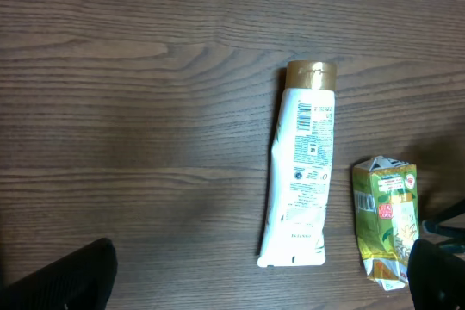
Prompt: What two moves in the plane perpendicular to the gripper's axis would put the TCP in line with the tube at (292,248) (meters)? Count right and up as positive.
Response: (0.036, -0.139)

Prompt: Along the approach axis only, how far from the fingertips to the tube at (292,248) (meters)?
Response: 0.145

